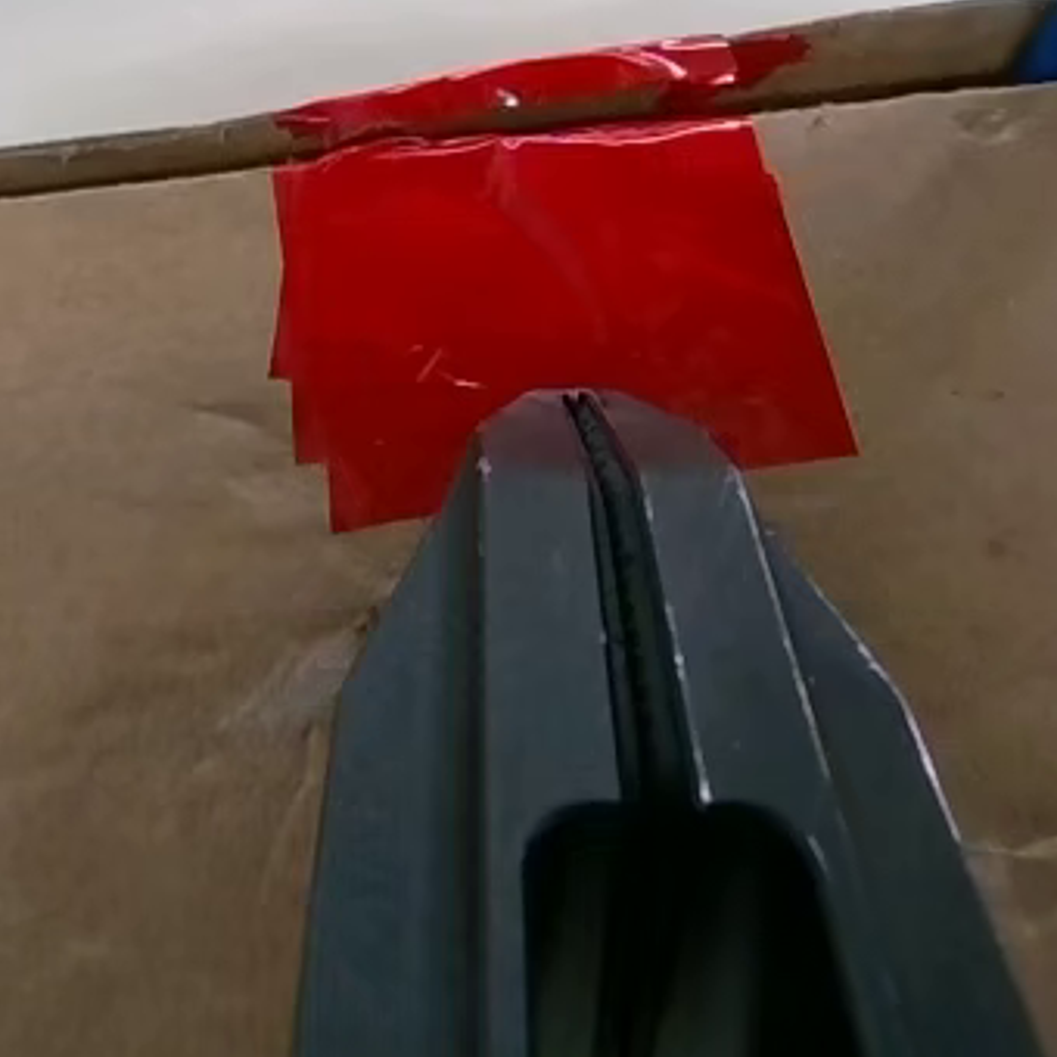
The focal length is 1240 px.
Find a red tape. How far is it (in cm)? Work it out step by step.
Pixel: (542, 312)
Edge pixels: (275, 351), (804, 272)
Span in the image = √((804 - 275)² + (351 - 272)²) = 535 px
Actual span ≈ 4.9 cm
Distance = focal length × actual span / span in the image = 1240 × 4.9 / 535 = 11.4 cm
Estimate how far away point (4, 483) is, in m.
0.107
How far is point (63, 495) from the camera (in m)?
0.106
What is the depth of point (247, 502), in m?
0.104
